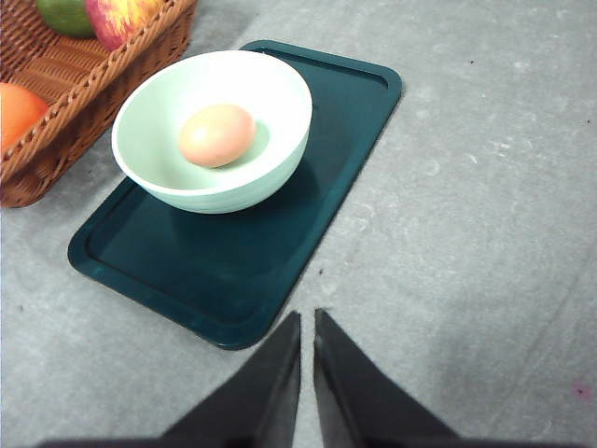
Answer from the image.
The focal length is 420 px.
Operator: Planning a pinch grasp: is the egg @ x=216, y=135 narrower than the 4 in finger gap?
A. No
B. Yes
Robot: B
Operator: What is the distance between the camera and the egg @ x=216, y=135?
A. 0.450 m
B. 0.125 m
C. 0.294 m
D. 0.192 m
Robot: C
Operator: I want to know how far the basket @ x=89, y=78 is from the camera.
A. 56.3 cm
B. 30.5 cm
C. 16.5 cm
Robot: B
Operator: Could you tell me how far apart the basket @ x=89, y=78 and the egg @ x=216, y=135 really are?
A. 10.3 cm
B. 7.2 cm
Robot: A
